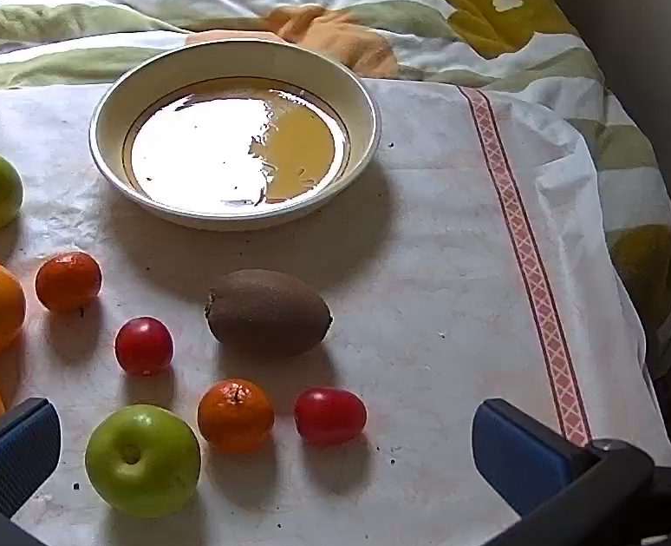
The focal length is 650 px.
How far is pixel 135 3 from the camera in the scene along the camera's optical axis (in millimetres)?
911

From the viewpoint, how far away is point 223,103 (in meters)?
0.479

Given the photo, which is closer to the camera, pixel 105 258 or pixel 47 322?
pixel 47 322

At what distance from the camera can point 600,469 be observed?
0.282 feet

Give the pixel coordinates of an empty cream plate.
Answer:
(114,127)

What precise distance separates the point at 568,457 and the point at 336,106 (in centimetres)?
40.8

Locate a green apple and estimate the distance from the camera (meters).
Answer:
[144,461], 0.265 meters

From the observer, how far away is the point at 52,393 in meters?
0.326

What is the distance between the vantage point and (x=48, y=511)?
284 mm

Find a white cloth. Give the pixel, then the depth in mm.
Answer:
(426,274), 398 mm

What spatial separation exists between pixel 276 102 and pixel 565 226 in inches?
9.17

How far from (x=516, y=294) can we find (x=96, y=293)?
253 millimetres

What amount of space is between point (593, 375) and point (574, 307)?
5.0 centimetres

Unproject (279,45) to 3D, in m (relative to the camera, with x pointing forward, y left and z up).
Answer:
(0.487, 0.042, 0.179)

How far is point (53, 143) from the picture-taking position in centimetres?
45.1

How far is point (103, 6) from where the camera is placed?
882 mm

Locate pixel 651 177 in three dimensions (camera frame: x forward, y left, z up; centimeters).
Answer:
(69.3, -37.6, 10.8)

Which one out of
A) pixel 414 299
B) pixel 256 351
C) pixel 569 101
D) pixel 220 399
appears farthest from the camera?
pixel 569 101

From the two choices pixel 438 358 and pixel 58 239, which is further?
pixel 58 239

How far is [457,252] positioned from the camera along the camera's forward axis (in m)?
0.412
